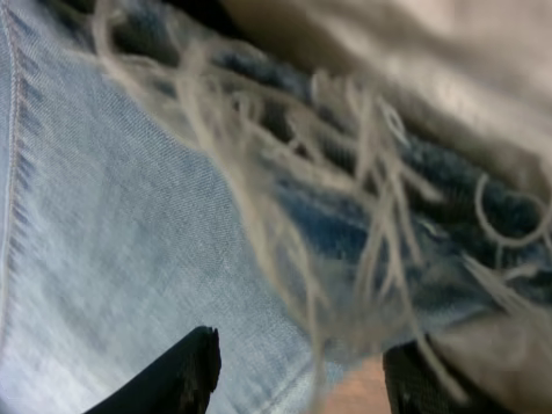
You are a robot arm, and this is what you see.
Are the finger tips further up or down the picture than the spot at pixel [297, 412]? Up.
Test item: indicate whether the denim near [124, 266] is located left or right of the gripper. Left.
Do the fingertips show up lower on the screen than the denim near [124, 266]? Yes.
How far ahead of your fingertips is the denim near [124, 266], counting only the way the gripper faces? Approximately 0.048 m.
